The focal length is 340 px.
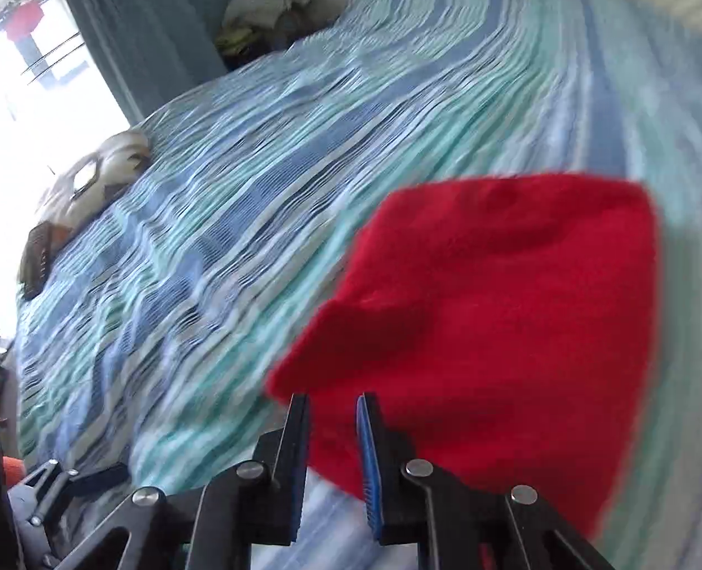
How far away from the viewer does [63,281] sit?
0.35m

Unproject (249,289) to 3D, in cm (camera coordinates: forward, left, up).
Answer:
(23.5, 7.2, -0.3)

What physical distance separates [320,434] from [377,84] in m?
0.50

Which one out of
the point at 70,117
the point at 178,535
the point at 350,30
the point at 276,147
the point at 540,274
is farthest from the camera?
the point at 70,117

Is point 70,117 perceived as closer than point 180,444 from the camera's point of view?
No

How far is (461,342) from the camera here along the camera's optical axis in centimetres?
14.0

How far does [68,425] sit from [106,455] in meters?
0.07

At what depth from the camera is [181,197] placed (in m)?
0.37

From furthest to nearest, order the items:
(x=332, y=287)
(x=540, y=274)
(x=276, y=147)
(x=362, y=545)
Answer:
1. (x=276, y=147)
2. (x=332, y=287)
3. (x=540, y=274)
4. (x=362, y=545)

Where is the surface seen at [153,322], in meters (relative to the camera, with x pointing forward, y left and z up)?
(0.237, 0.156, -0.027)

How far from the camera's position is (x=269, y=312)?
0.22 m

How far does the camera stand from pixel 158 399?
0.19 m

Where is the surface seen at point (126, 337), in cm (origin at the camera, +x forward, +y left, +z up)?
(23.4, 18.3, -4.0)

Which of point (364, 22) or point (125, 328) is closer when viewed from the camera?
point (125, 328)

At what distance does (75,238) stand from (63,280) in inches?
5.50

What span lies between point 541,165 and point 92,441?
16.26 inches

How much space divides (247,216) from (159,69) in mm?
1656

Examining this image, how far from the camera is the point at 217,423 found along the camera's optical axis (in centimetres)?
17.2

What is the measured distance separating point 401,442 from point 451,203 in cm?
16.3

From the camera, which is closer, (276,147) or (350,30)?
(276,147)

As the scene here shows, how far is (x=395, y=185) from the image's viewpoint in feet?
0.88

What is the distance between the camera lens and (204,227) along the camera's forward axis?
1.002 feet

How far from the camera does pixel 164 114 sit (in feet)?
2.49
